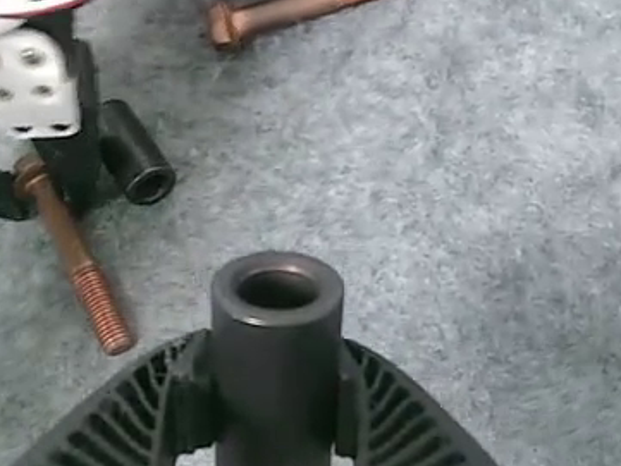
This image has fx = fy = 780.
> Give the depth of the spot at pixel (356, 408) relative to the camera. Give it in cm. Format: JSON
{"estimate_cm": 11.6}
> Estimate how far from the lens the spot at pixel (573, 0) is. Give it in cm. Format: JSON
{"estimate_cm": 25.7}
> Distance of the spot at pixel (136, 331) from the lens? Give it in cm. Format: JSON
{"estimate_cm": 24.3}
> Let me know the depth of the spot at pixel (288, 408). Give it in cm. Format: JSON
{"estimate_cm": 11.5}
> What's the depth of the spot at pixel (425, 198) in this frame? Give it in cm. Format: JSON
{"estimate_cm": 24.1}
> From the spot at pixel (325, 387), how far is the spot at pixel (136, 331)? Give it in cm. Format: JSON
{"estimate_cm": 13.8}
> The spot at pixel (389, 129) farther than the spot at pixel (325, 387) by? Give it in cm. Format: JSON
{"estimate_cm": 13.5}
> How distant is the spot at pixel (356, 408) from the spot at pixel (389, 129)? Give it in cm. Format: JSON
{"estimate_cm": 15.0}
